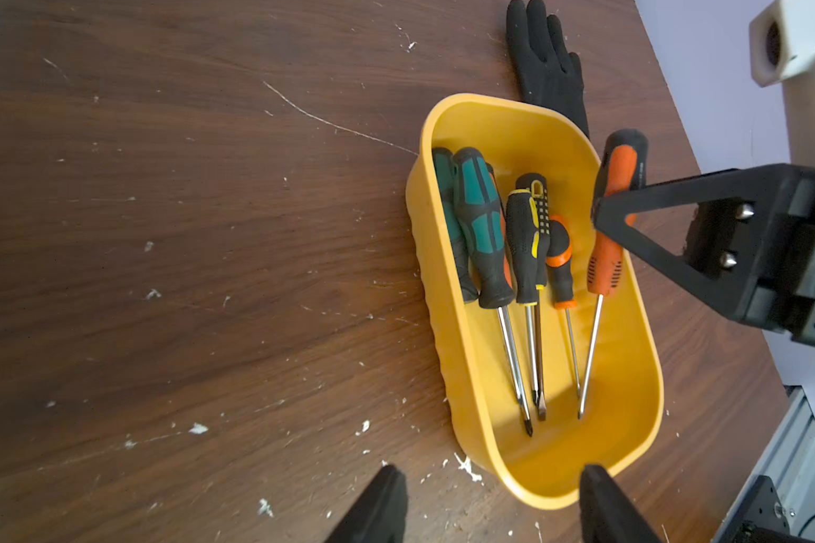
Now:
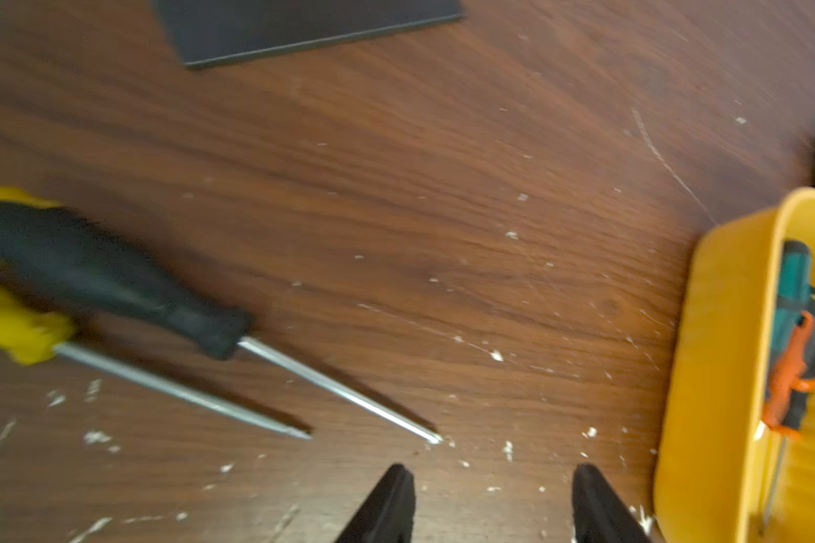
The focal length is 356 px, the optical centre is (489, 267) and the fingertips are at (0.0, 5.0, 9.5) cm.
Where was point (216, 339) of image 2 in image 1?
out of view
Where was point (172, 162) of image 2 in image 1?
out of view
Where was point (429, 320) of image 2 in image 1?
[70, 449]
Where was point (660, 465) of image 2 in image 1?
[451, 409]
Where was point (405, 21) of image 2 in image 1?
out of view
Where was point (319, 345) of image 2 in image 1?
out of view
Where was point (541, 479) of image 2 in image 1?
[323, 506]
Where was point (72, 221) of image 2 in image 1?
out of view
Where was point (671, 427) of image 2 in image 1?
[443, 370]
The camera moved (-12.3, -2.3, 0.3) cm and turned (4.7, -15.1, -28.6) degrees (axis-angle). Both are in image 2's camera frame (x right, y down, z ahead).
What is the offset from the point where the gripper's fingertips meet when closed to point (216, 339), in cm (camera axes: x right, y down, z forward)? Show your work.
Same point in image 1: out of view, so can't triangulate
Depth by eye ≈ 13.8 cm
Right of the camera ≈ -10.6 cm
Down from the camera ≈ 2.6 cm
From the fingertips = (right, down, depth) − fingertips = (-10.6, 2.6, 13.8) − (0.0, 5.0, 9.5) = (-10.6, -2.4, 4.3) cm
Is that point where the fingertips would close? no
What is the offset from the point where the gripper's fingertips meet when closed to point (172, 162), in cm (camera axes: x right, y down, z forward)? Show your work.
Same point in image 1: out of view, so can't triangulate
Depth by eye ≈ 15.2 cm
Right of the camera ≈ -13.6 cm
Down from the camera ≈ -4.3 cm
From the fingertips = (right, down, depth) − fingertips = (-13.6, -4.3, 15.2) − (0.0, 5.0, 9.5) = (-13.6, -9.3, 5.7) cm
Is that point where the fingertips would close? no
